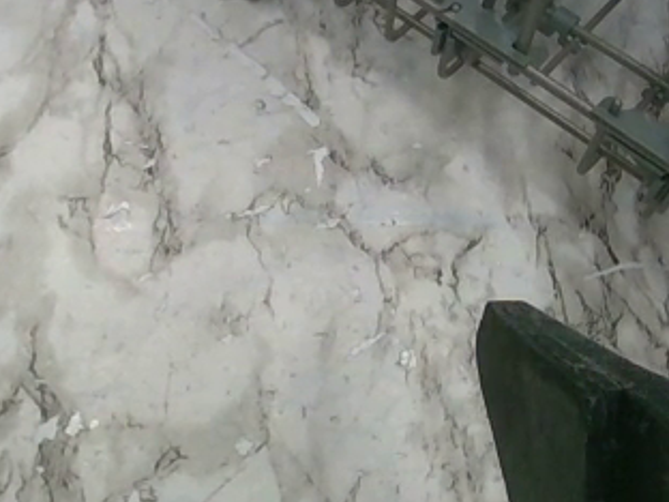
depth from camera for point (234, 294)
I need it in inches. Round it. Estimated at 14 inches.
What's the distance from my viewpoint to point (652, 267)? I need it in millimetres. Point (652, 267) sits about 363 millimetres away.
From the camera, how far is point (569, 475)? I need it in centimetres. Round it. It's roughly 11 centimetres from the lens.
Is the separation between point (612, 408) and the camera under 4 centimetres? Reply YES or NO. NO
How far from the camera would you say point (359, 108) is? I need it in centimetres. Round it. It's roughly 39 centimetres from the lens.
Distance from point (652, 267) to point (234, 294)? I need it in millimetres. The distance is about 175 millimetres.
